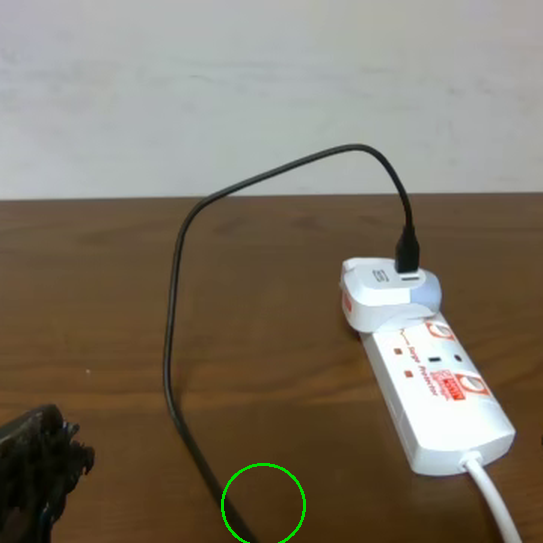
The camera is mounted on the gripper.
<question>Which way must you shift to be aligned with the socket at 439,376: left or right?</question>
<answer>right</answer>
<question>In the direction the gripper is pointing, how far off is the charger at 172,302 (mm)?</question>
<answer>286</answer>
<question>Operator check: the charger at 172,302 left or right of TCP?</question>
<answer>left</answer>
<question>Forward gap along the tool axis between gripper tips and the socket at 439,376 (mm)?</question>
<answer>189</answer>
